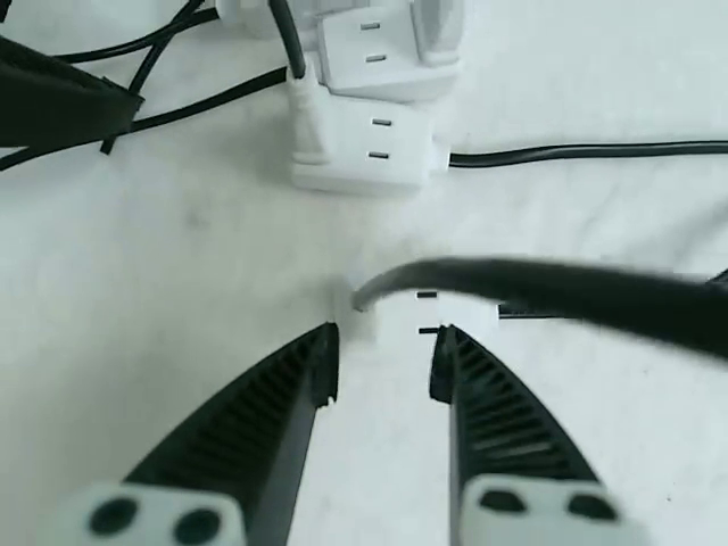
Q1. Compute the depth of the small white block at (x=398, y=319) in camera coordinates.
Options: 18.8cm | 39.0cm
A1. 18.8cm

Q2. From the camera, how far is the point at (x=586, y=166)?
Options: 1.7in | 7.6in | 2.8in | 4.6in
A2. 7.6in

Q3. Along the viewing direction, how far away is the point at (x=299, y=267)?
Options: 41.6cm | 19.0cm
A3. 19.0cm

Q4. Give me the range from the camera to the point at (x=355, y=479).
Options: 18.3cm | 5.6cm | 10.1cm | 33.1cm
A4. 18.3cm

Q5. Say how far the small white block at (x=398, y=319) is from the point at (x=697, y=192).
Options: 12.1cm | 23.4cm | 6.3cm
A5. 12.1cm

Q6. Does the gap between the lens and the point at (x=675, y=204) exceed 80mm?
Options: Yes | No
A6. Yes

